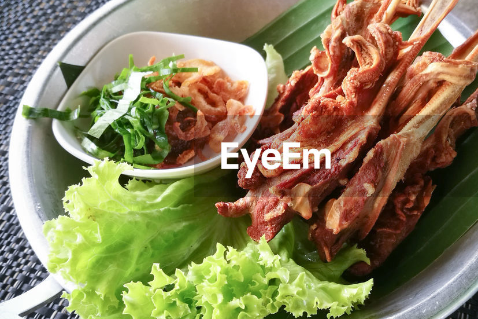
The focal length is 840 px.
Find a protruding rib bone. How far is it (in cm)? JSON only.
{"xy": [426, 25], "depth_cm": 33.3}
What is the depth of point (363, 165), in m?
0.297
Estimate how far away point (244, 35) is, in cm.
41.1
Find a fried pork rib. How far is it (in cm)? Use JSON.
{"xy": [374, 111], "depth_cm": 30.9}
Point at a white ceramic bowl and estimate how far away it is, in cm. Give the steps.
Pixel: (165, 48)
Edge pixels: (60, 102), (267, 72)
Apparent size = √((267 - 60)² + (102 - 72)²) = 209 px
True size ≈ 9.3 cm
Depth = focal length · true size / apparent size = 840 · 9.3 / 209 = 37.4 cm
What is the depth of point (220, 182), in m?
0.343
